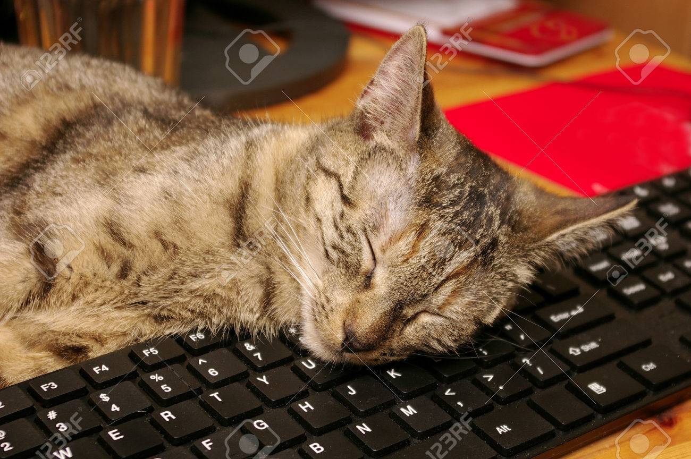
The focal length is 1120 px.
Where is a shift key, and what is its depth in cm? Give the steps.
Pixel: (600, 344)
Endpoints: (557, 355), (648, 336)
Size in pixels = sqrt((648 - 557)^2 + (355 - 336)^2) = 93 px
True size ≈ 3.5 cm
Distance from the camera = focal length * true size / size in pixels = 1120 * 3.5 / 93 = 42.2 cm
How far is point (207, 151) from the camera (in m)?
0.457
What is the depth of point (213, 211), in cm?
44.2
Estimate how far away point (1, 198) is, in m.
0.438
